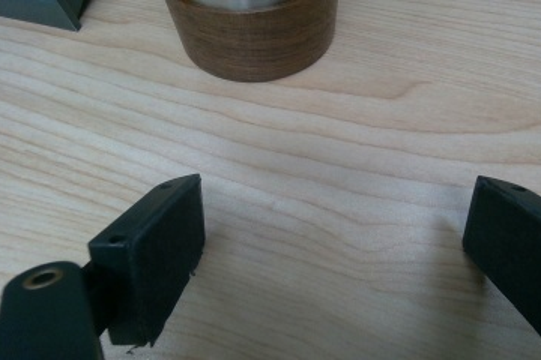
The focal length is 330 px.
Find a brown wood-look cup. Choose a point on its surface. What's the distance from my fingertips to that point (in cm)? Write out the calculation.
Where the fingertips would meet: at (327, 198), depth: about 11.2 cm
Brown wood-look cup: at (251, 45), depth: about 11.7 cm
Forward = object depth - fingertip depth = 11.7 - 11.2 = 0.5 cm
Right of the fingertips: about -2.7 cm
Down from the fingertips: about -5.5 cm
Distance = sqrt(forward^2 + right^2 + down^2) = sqrt(0.5^2 + (-2.7)^2 + (-5.5)^2) = 6.1 cm
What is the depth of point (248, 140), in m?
0.120
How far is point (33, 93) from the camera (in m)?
0.132
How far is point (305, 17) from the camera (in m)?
0.115
